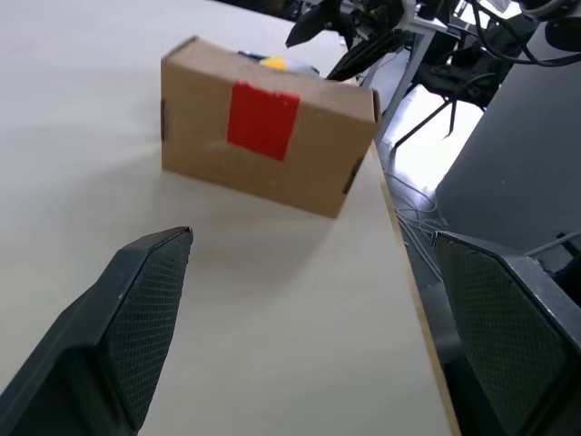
What's the depth to the point at 144,224? No need to be exact. Use a full sentence.
The range from the camera to the point at 144,224 is 22 centimeters.

Which one is deeper in the image, the point at 392,252 or the point at 494,286? Use a full sentence.
Of the point at 494,286 and the point at 392,252, the camera is farther from the point at 392,252.

Please report the distance between the lens and the point at 329,204. No need to be exact. Use a full sentence.
The estimated depth of the point at 329,204 from the camera is 27 centimeters.

How much is the distance from the point at 329,204 to the point at 542,302? No need to be exact. Use a full sentence.
Between the point at 329,204 and the point at 542,302, the distance is 21 centimeters.

Does the point at 542,302 lie farther from the camera than the point at 413,354?
no

At what distance from the camera does the point at 289,154 appear? No need to be exact. Use a full sentence.
The distance between the lens and the point at 289,154 is 25 centimeters.

Measure how far the point at 289,154 and the point at 144,224 are from each other. No need to be exact. Use a full sentence.
From the point at 289,154 to the point at 144,224 it is 11 centimeters.

